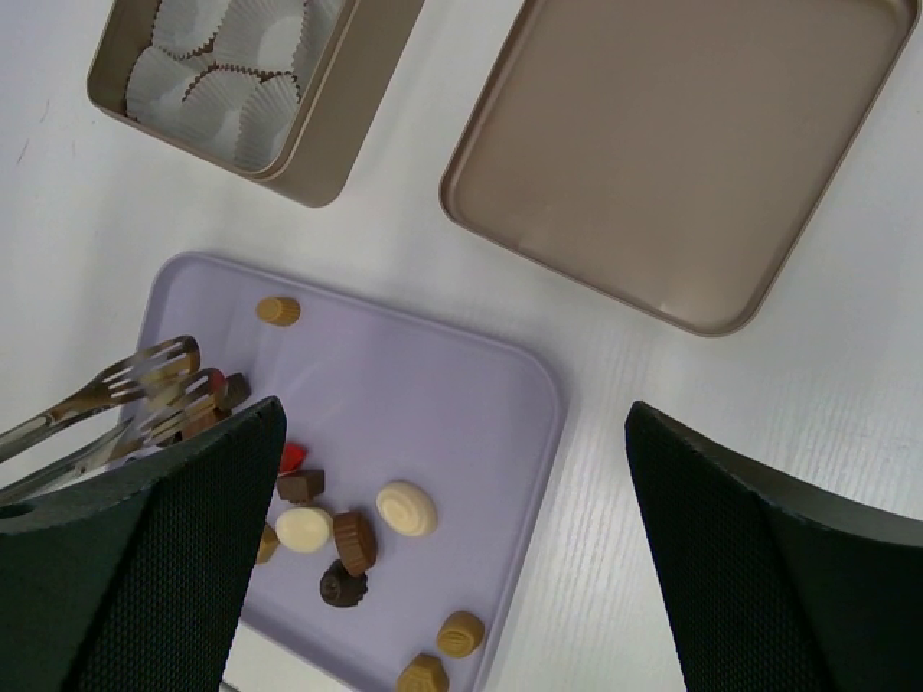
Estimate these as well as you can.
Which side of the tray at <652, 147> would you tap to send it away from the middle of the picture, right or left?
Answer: Left
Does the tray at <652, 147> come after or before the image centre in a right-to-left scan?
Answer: Before
